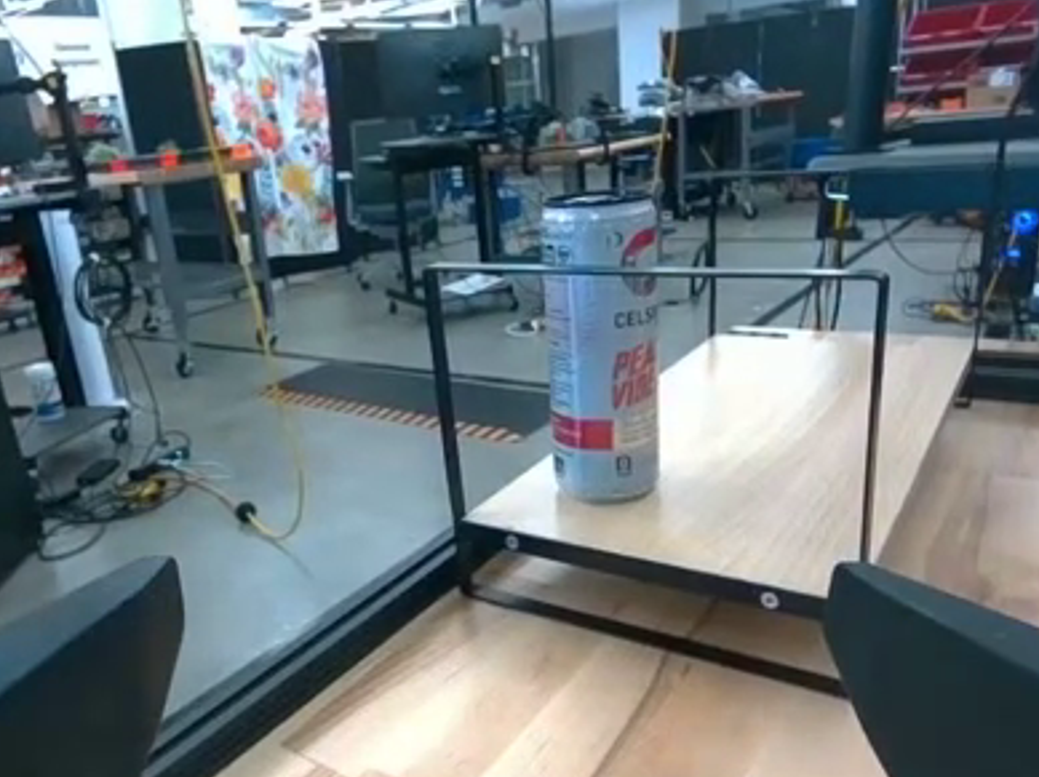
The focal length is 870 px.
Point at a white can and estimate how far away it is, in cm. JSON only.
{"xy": [596, 225], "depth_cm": 41.0}
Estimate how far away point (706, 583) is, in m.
0.393
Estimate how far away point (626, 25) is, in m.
4.585
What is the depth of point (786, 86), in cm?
469.7
